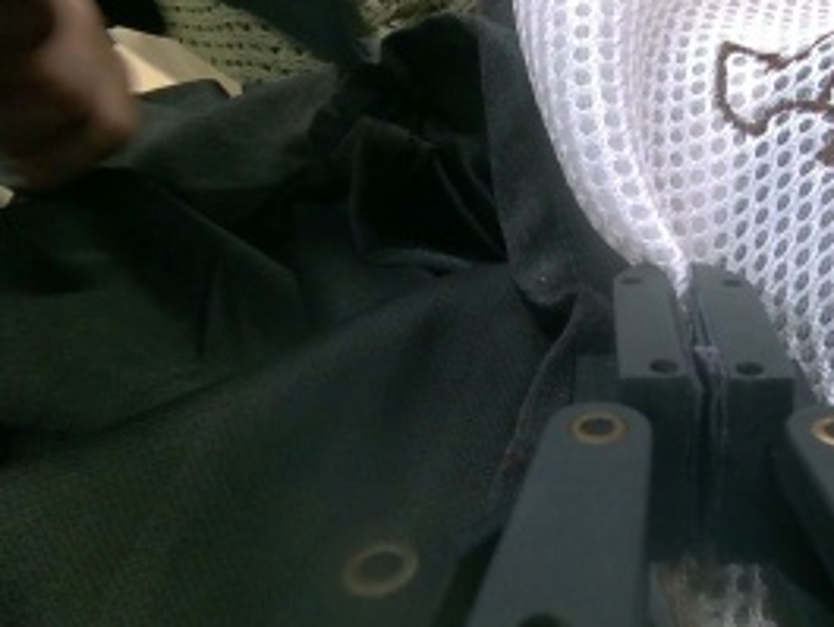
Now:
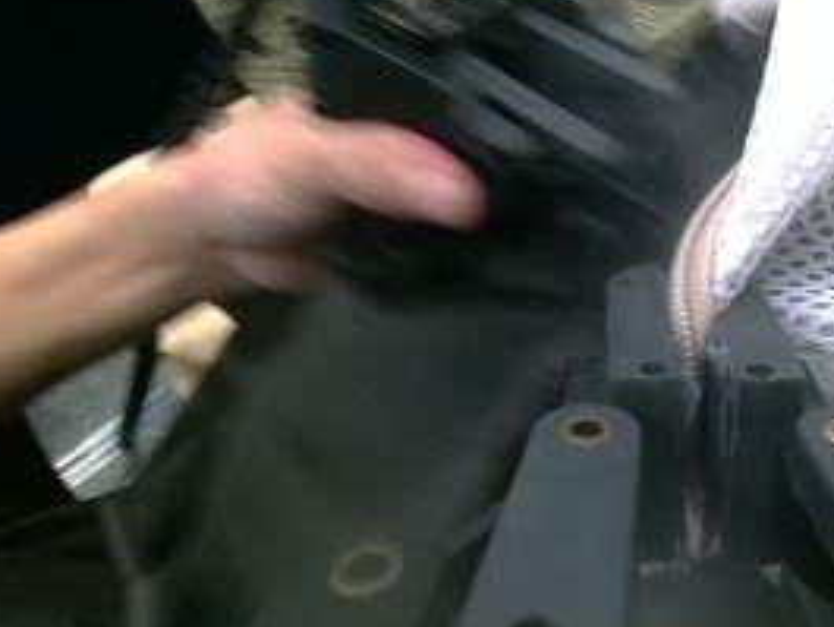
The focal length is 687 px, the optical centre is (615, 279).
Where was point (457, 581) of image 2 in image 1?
on the gripper
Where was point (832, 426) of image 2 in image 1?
on the gripper
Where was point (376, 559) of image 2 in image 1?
on the gripper
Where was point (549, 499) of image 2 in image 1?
on the gripper
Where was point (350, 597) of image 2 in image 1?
on the gripper
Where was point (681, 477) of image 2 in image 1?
on the gripper
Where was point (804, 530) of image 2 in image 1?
on the gripper
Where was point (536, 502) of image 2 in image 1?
on the gripper
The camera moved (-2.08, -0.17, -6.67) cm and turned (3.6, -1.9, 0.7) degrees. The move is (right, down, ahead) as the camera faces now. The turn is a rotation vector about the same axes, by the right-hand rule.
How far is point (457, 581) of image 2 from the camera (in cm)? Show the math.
In image 1: it moves with the camera, so can't triangulate
Depth ≈ 5.8 cm
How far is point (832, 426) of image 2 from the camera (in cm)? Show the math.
In image 1: it moves with the camera, so can't triangulate
Depth ≈ 7.1 cm
